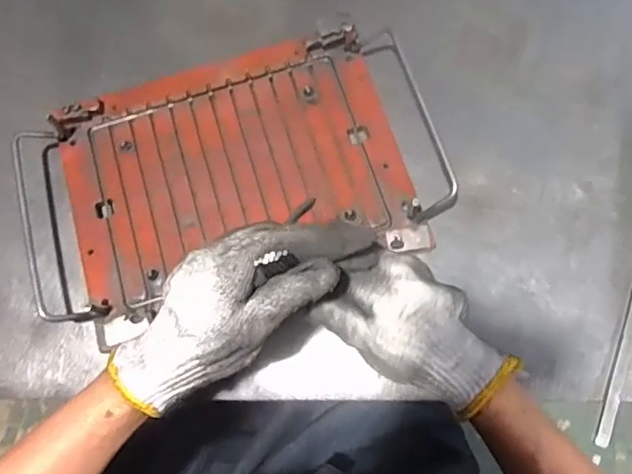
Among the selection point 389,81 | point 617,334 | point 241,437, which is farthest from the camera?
point 241,437

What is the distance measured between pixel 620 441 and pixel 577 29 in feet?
2.934

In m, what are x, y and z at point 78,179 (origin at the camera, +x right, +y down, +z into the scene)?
(-0.224, -0.054, 0.544)

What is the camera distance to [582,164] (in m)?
0.528

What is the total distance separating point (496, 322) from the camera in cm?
49.6

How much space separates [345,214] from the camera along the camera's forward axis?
0.511m

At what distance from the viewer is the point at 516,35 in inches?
22.41

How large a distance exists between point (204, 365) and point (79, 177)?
293 mm

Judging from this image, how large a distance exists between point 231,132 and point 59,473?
32.4 centimetres

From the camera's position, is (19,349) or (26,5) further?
(26,5)

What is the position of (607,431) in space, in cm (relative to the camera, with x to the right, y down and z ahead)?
(22.9, 15.2, 45.2)

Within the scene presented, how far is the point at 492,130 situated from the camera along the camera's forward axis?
0.542 meters

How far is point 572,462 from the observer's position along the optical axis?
1.145ft

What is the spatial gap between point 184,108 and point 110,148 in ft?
0.260

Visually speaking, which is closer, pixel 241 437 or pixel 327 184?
pixel 327 184

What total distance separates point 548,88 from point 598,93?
1.85 inches

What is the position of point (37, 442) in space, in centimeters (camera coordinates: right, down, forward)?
(-16.7, 12.3, 34.6)

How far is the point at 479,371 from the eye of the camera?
0.361m

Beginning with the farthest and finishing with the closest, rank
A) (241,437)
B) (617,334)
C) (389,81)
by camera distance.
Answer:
(241,437) → (389,81) → (617,334)

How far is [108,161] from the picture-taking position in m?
0.547

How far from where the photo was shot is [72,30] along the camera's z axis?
0.616m

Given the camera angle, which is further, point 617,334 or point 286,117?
point 286,117

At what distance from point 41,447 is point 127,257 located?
0.672 ft
